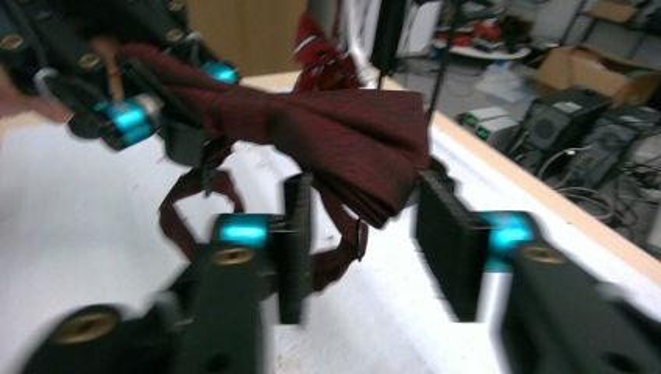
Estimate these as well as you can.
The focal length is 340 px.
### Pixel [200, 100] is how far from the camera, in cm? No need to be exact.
about 12 centimetres

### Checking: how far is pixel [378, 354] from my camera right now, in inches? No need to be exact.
about 9 inches

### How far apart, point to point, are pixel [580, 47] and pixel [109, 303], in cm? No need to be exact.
about 293 centimetres

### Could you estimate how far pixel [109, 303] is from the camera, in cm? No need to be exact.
about 24 centimetres

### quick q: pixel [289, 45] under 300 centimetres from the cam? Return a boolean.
true

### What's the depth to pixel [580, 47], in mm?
about 2274 millimetres

